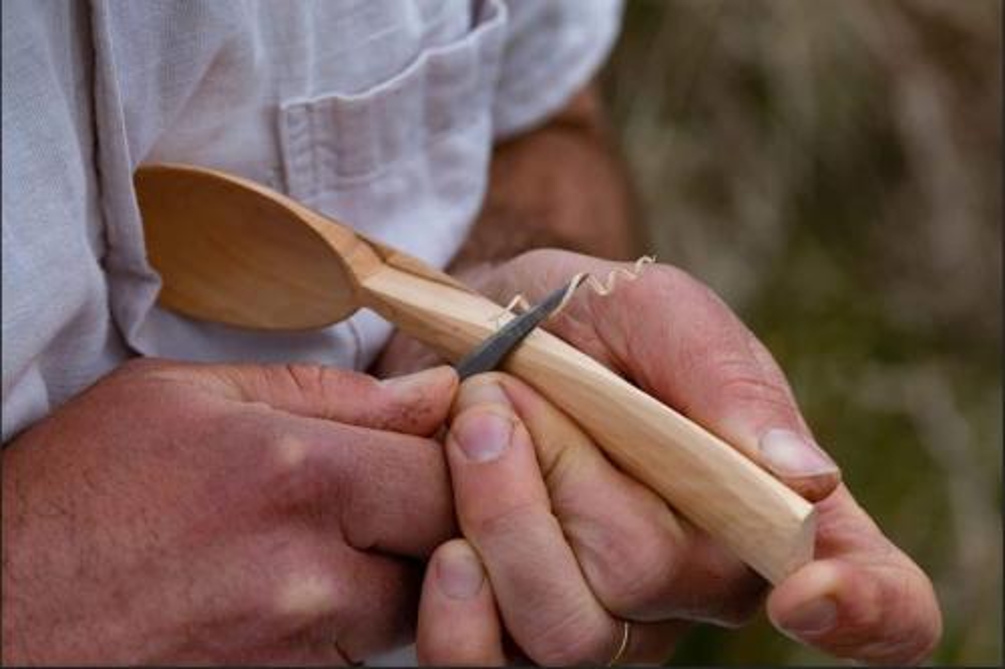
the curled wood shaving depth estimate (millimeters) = 721
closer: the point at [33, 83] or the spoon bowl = point at [33, 83]
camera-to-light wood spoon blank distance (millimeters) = 736
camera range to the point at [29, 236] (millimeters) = 647
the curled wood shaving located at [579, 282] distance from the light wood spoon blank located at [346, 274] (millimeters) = 72
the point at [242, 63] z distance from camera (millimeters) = 717
